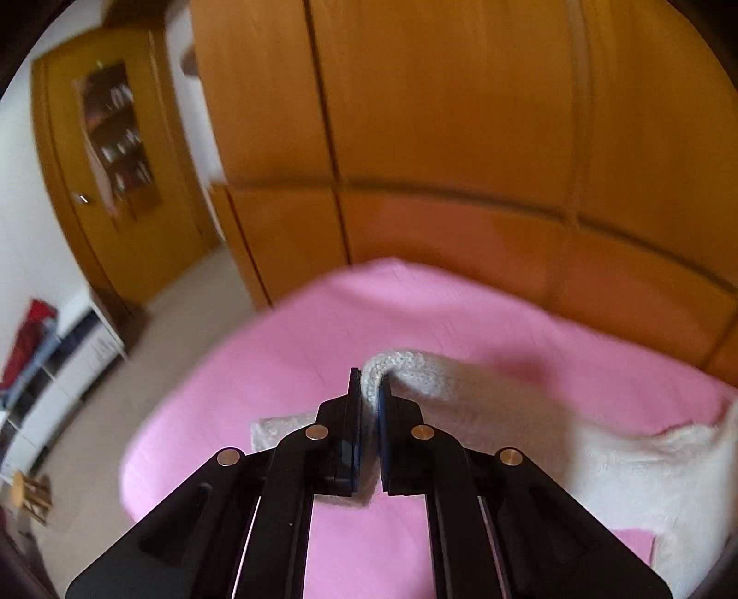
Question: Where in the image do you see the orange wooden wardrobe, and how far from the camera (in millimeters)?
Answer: <461, 138>, 277 millimeters

